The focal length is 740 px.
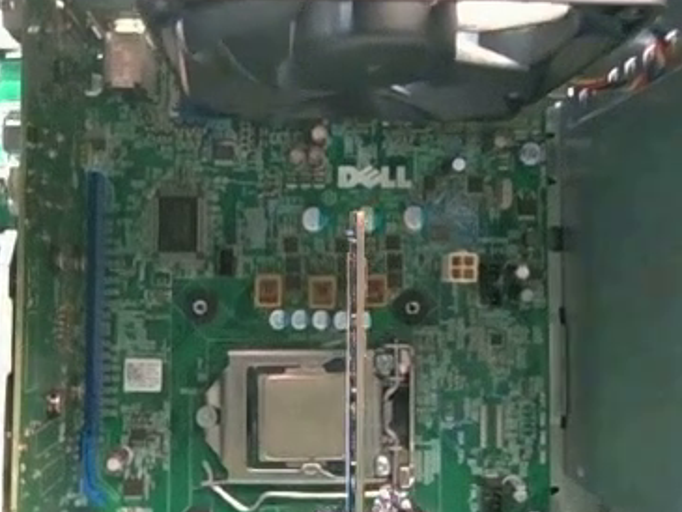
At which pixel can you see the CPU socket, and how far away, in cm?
(275,415), 25.2 cm

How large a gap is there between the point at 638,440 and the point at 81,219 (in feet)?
0.599

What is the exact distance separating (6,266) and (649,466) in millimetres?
185

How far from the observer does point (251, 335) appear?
0.257m

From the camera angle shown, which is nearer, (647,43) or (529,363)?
(647,43)

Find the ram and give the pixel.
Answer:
[361, 350]

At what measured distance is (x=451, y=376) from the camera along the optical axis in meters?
0.263

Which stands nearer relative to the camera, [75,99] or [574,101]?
[75,99]

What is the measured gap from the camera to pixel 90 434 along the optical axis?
241 millimetres

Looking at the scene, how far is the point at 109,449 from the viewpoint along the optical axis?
0.252 meters

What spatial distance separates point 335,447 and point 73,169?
0.126 metres

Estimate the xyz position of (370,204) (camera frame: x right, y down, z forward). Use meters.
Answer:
(0.010, -0.018, 0.262)

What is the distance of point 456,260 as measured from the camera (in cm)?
26.2

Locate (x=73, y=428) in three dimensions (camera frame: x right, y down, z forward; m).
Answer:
(-0.084, 0.054, 0.230)

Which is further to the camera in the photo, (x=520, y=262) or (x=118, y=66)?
(x=520, y=262)

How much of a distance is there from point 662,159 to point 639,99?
0.023m

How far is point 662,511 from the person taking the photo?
0.207 metres

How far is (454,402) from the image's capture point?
0.863 ft

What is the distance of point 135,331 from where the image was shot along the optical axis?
0.255 meters
